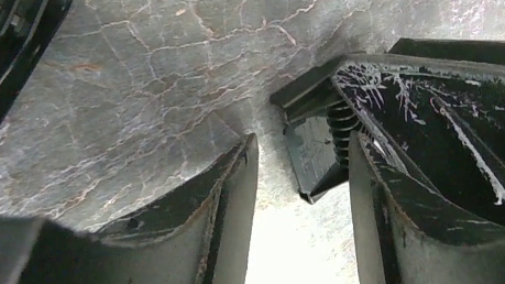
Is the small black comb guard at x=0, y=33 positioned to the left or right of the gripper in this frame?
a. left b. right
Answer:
a. left
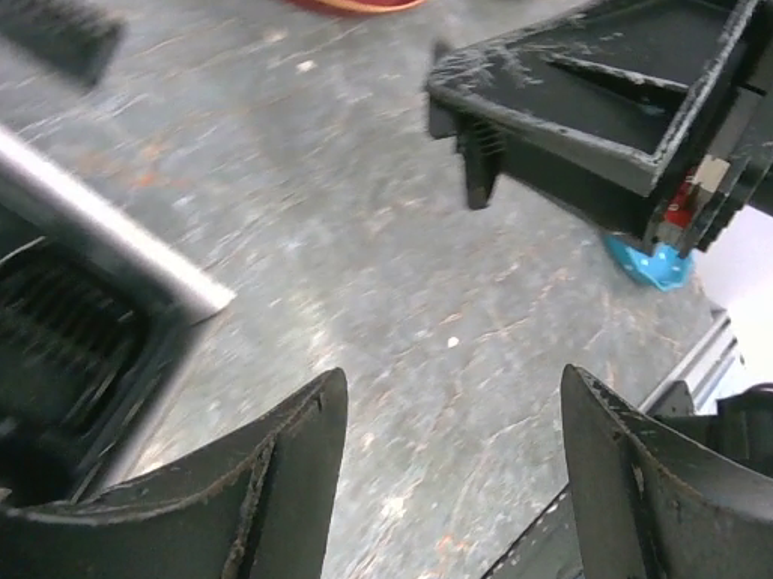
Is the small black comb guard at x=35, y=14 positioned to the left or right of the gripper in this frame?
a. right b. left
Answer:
b. left
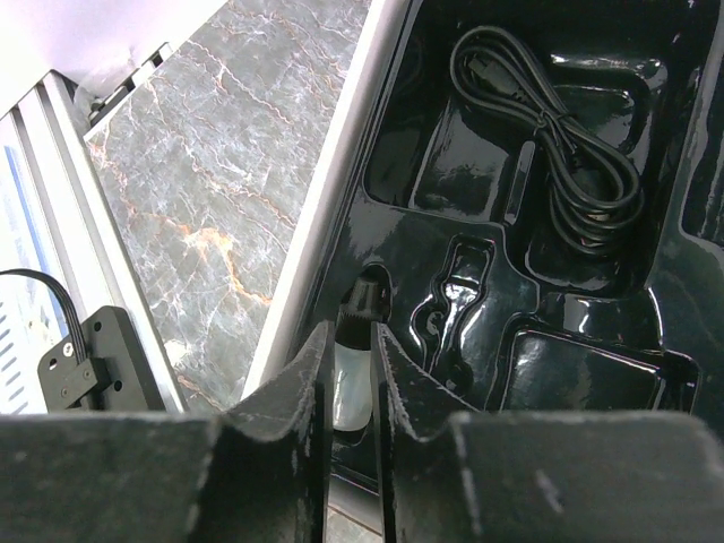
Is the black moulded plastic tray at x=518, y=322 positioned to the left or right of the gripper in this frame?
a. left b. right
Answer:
b. right
